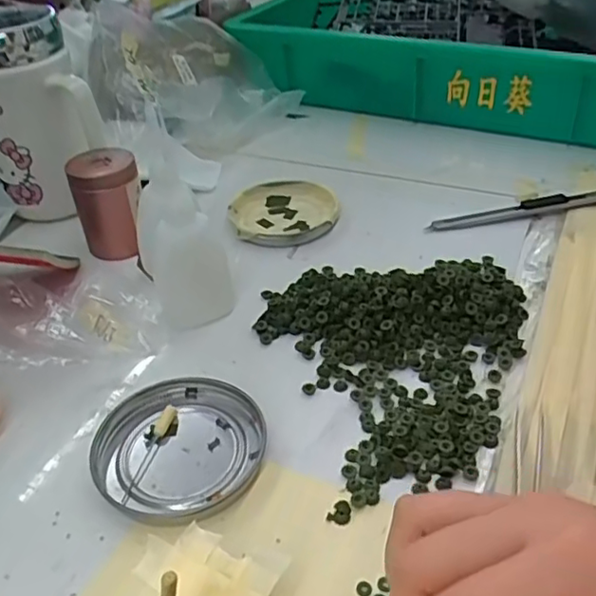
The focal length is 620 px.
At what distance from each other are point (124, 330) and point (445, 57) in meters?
0.363

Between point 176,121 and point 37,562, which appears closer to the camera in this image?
point 37,562

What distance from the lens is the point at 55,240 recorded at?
0.459 meters

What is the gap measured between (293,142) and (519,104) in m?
0.198

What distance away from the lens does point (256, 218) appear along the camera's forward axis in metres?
0.464

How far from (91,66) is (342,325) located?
0.321m

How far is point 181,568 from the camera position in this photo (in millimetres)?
215

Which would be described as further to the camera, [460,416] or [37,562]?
[460,416]

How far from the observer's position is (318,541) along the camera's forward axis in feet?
0.843

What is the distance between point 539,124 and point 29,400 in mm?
454

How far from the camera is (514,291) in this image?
0.372m

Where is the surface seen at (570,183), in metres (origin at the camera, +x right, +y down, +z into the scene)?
(0.214, -0.090, 0.485)

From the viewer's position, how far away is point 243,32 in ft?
2.022

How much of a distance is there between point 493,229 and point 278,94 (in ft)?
0.904

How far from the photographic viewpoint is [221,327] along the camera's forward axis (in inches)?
14.54

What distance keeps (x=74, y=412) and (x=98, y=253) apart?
0.483ft

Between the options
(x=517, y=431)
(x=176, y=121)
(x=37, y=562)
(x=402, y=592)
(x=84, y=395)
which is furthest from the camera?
(x=176, y=121)

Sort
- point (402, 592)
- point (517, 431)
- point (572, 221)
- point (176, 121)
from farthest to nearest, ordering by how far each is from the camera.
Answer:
point (176, 121) > point (572, 221) > point (517, 431) > point (402, 592)

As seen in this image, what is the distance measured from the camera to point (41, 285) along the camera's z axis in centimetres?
36.8

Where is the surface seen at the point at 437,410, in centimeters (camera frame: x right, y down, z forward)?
(6.8, 5.5, 30.4)

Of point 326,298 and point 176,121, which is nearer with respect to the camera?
point 326,298

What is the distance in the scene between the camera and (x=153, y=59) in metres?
0.547

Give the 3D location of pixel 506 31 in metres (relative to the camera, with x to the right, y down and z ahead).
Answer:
(0.202, -0.258, 0.600)
